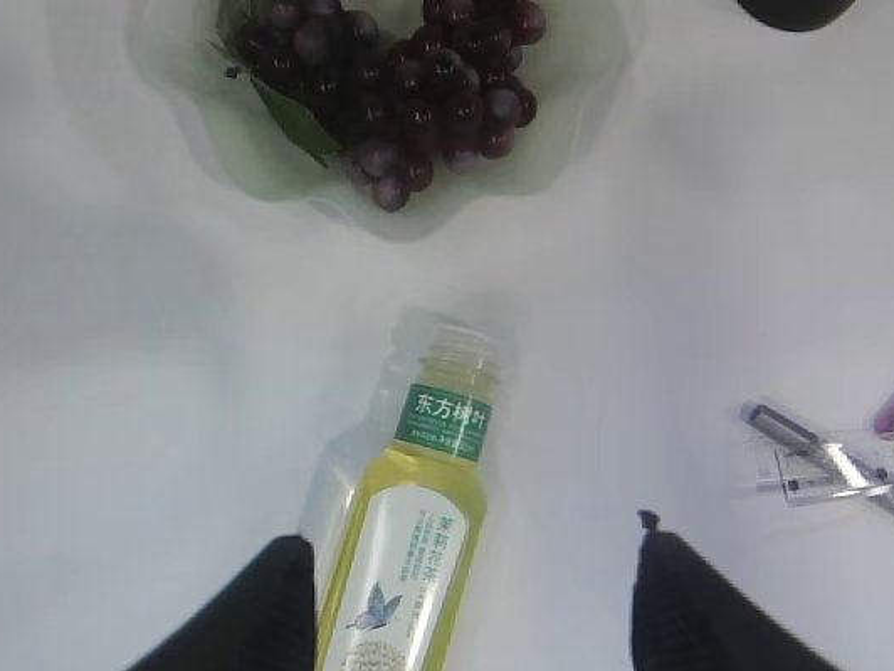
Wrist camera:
(1) What's the fingertip-to-target distance if the target is the bottle seen at (395, 587)?
Solution: approximately 9.3 inches
